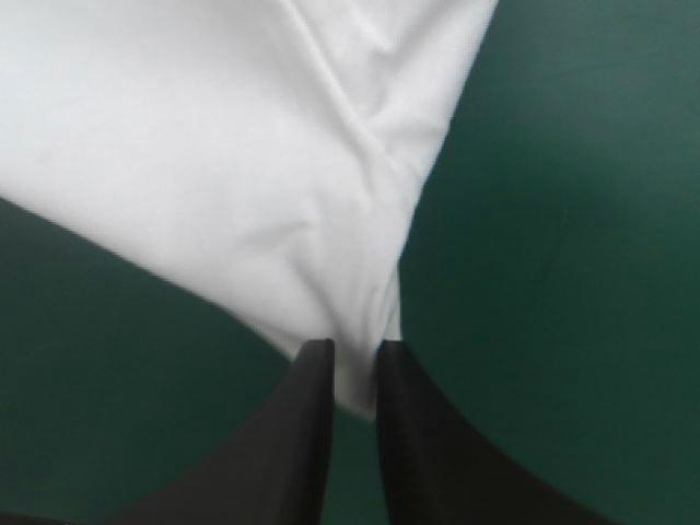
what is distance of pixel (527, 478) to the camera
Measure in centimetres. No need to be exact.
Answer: I'd estimate 7 centimetres.
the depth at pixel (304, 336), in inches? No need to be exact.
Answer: I'd say 7 inches.
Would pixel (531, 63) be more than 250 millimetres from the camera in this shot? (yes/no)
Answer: no
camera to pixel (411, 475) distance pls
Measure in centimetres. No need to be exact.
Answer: 7 centimetres or so.
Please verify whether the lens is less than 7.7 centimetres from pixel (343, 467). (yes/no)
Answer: no
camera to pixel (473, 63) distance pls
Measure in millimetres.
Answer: Somewhere near 138 millimetres.
